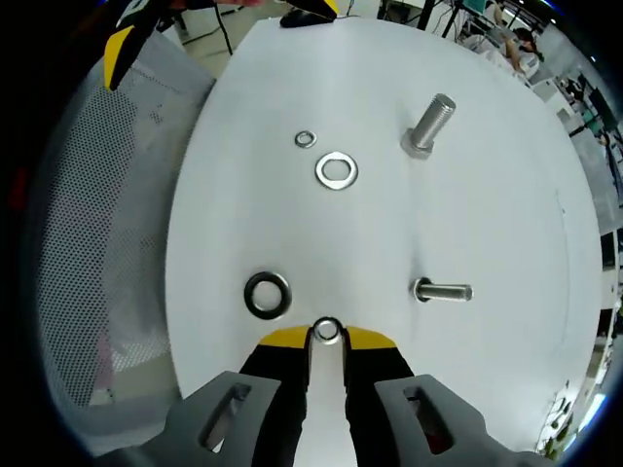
Are the camera and the small upright bolt located at (443,290) separated by more than 0.17 metres?
A) Yes
B) No
=> B) No
Is the camera more than 0.055 metres away from the large bolt located at (428,125)?
A) No
B) Yes
=> B) Yes
Less than 0.24 metres from the camera: is that where the small washer located at (304,139) is?
A) No
B) Yes
=> B) Yes
Determine the distance from the small upright bolt located at (443,290) to the dark large washer located at (268,295).
A) 0.181 metres
B) 0.120 metres
=> B) 0.120 metres
Please tell me the depth of the dark large washer located at (268,295) as seen from the camera.
A) 0.218 metres
B) 0.144 metres
=> B) 0.144 metres
